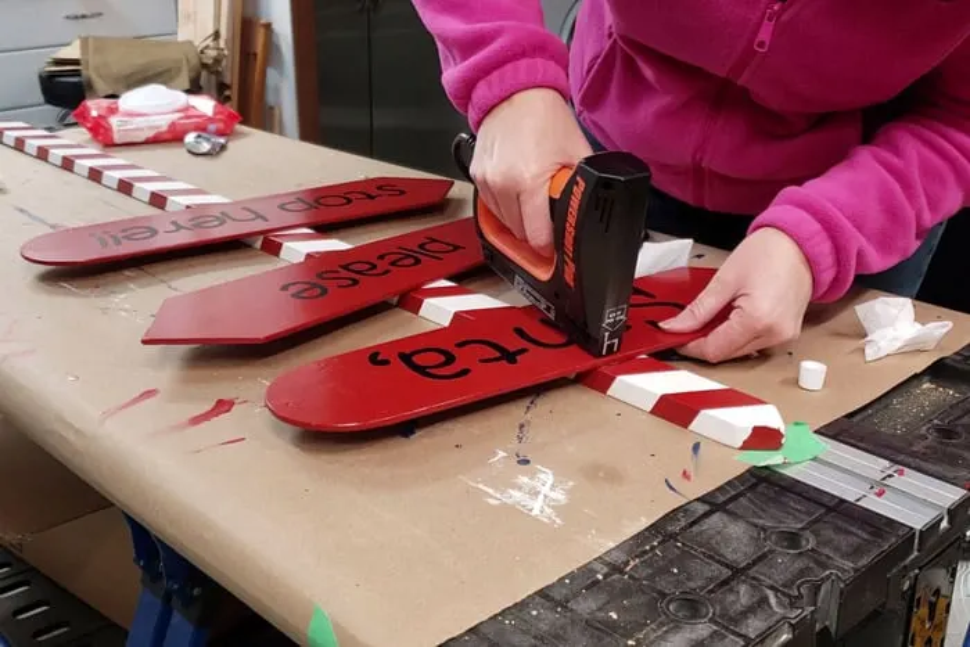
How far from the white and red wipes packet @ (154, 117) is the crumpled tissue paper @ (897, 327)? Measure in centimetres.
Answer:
99 cm.
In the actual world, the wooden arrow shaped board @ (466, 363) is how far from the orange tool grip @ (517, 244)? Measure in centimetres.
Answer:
19 cm.
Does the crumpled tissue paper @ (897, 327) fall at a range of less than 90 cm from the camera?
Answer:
No.
